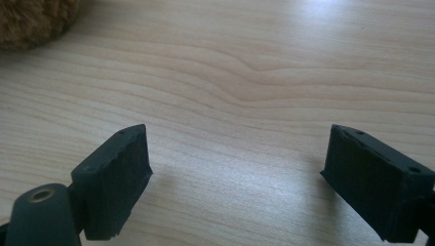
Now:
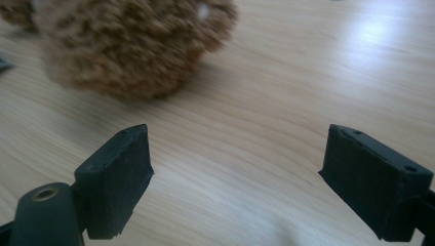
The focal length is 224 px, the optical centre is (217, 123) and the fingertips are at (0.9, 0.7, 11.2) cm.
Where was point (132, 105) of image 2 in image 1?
[6, 57]
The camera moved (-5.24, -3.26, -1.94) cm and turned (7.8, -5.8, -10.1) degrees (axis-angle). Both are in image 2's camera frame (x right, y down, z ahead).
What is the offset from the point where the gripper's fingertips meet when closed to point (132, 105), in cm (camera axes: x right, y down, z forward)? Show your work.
In image 1: (6, 57)
Lens distortion: small
Without the rotation = (6, 57) rotated by (-7.8, 5.8, 10.1) degrees = (62, 63)
Disparity in x = 62 - 132 = -70 px
Pixels from centre = 62 - 217 = -155 px
Depth = (focal length * move right - pixels from centre * move ahead) / disparity = (224 * (-5.24) - (-155) * (-1.94)) / (-70) = (-1173.76 - 300.7) / (-70) = -1474.46 / (-70) = 21.1 cm
Right of the camera = (x - centre x) * depth / focal length = (132 - 217) * 21.1 / 224 = -8.0 cm
Down from the camera = (y - centre y) * depth / focal length = (105 - 123) * 21.1 / 224 = -1.7 cm
Offset = (right, down, depth) - fingertips = (-8.0, -1.7, 21.1) - (0.9, 0.7, 11.2) = (-8.9, -2.4, 9.9) cm
Between the fingers? no
